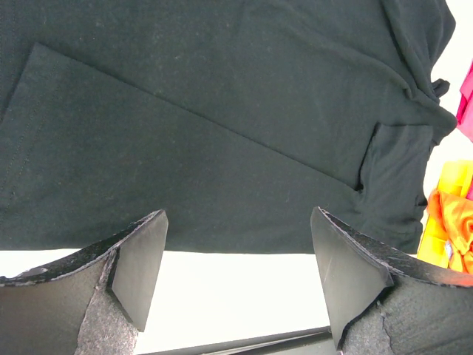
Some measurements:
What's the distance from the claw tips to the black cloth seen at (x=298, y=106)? Roughly 0.240 m.
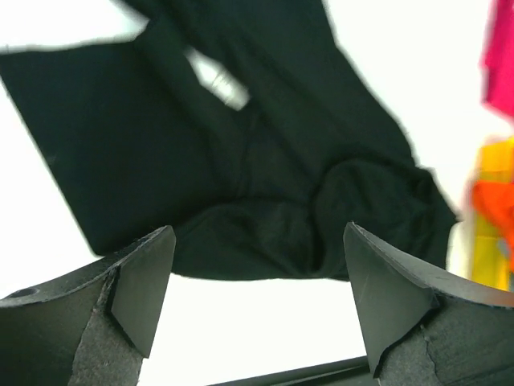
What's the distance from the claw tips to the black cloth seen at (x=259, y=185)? Roughly 0.197 m.
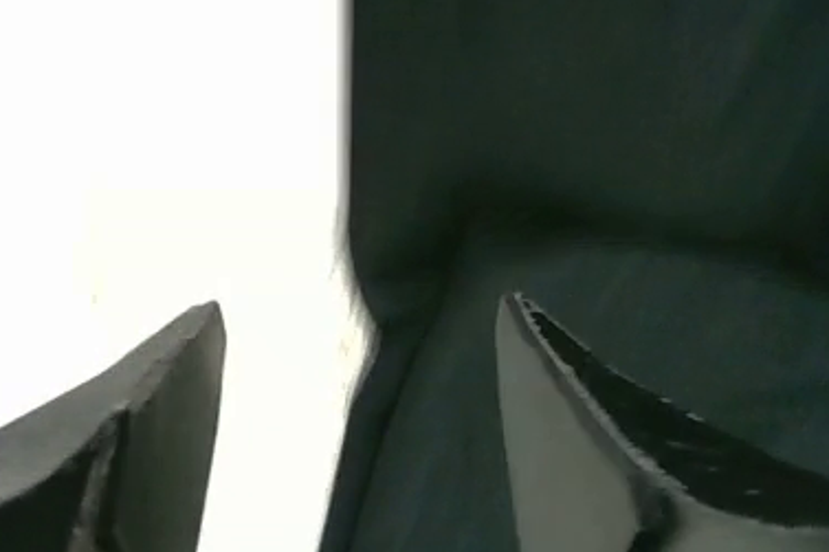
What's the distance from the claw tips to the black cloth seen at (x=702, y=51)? Roughly 0.137 m.
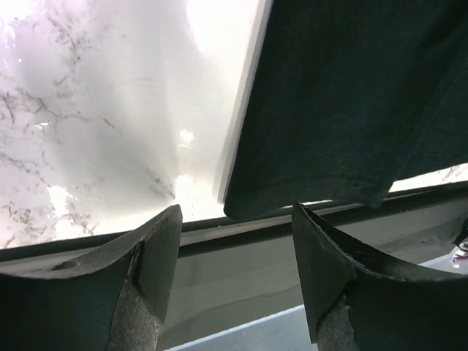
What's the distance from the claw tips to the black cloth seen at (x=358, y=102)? Roughly 0.093 m.
